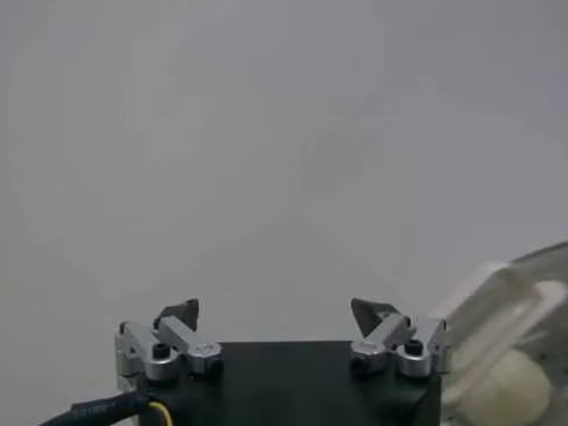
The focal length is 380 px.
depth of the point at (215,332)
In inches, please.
22.1 inches.

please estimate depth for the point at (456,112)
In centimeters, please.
60.4 centimeters.

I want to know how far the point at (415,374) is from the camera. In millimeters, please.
154 millimeters.

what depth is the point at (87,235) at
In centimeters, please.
55.4 centimeters.

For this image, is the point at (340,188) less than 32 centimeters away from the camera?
No.

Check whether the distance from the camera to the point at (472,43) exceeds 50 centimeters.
Yes.

